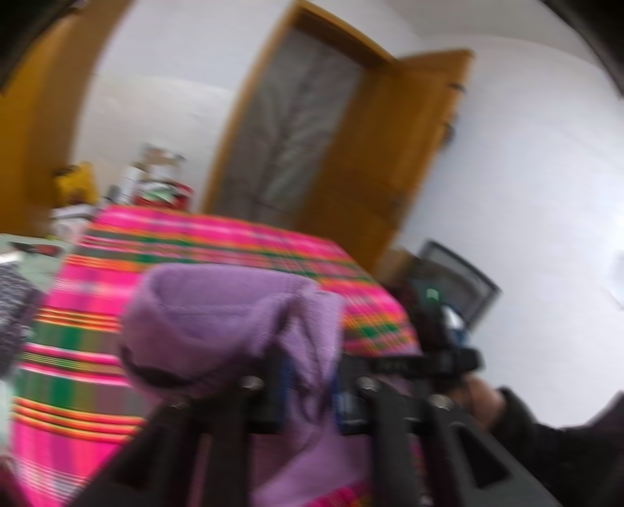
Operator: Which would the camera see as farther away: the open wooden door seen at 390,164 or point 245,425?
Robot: open wooden door seen at 390,164
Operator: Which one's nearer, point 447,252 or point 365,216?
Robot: point 447,252
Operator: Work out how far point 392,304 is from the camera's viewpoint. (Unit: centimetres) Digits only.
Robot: 61.0
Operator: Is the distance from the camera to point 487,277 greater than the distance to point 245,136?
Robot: No
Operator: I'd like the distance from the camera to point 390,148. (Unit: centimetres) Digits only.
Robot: 111.5
